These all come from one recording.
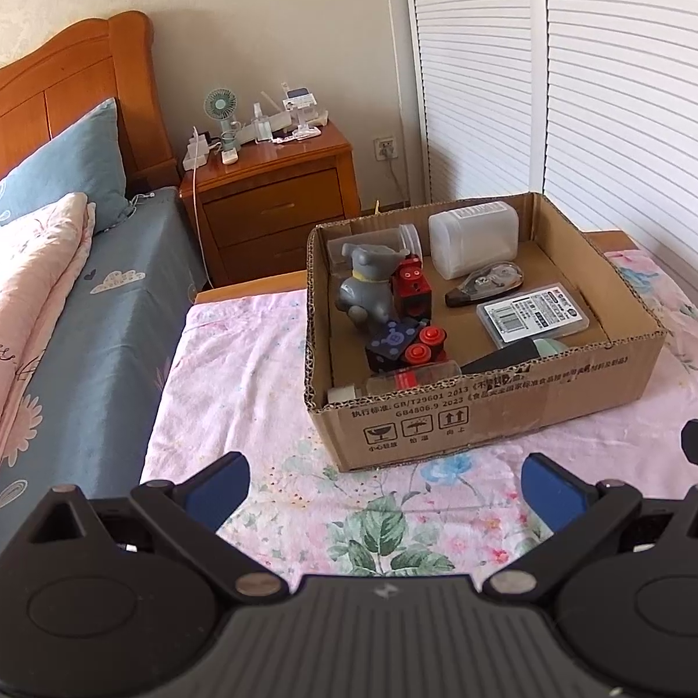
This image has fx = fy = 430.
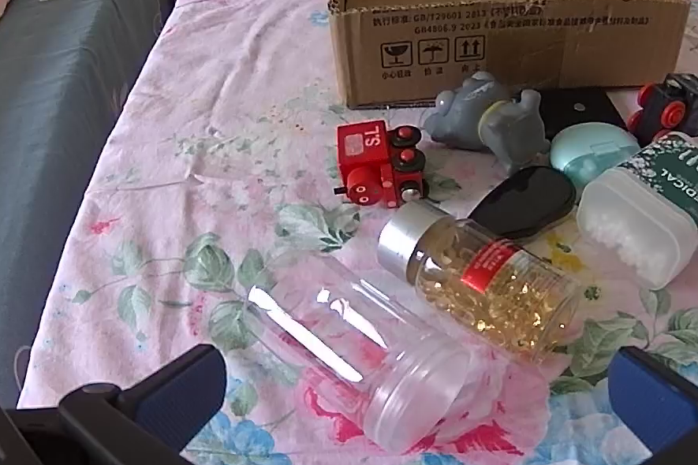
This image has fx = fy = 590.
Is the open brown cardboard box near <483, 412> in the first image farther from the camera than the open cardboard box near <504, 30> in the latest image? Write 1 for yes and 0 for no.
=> 0
